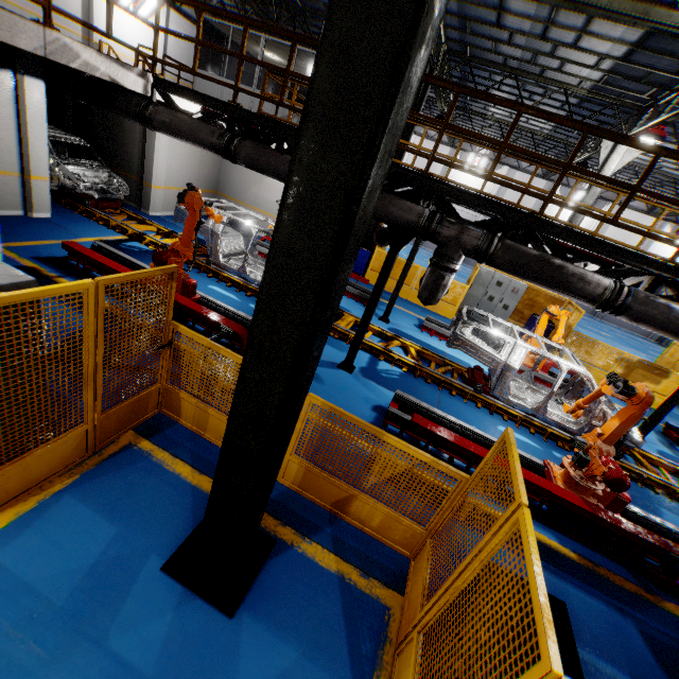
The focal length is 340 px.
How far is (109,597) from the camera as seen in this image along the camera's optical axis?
298 centimetres

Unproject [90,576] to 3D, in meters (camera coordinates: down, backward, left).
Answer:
(2.14, -3.06, 2.24)

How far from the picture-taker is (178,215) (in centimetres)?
918

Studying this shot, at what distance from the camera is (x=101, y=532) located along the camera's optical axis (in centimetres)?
339

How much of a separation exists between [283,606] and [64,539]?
86.7 inches

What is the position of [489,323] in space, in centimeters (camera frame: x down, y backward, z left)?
(-39, -809, -358)

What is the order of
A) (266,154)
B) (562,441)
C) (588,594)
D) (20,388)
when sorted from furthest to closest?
(562,441)
(266,154)
(588,594)
(20,388)

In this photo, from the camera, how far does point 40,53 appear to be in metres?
5.29

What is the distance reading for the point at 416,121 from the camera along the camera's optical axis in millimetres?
9047

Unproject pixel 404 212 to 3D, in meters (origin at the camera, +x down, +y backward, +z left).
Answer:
(-2.13, -5.70, -1.09)

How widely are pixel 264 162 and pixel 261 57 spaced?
10954mm

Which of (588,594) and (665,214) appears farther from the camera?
(665,214)

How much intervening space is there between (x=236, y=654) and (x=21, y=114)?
11.7m

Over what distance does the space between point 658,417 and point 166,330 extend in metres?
12.3

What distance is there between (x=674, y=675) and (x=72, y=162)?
662 inches

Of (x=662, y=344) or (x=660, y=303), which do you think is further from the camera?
(x=662, y=344)

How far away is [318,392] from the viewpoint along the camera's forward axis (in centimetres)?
661

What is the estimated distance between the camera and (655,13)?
250 inches

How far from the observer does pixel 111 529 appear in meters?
3.44

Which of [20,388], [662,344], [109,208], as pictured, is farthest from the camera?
[662,344]

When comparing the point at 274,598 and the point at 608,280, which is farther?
the point at 608,280

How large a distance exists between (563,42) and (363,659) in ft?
50.7

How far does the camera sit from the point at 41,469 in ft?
11.5
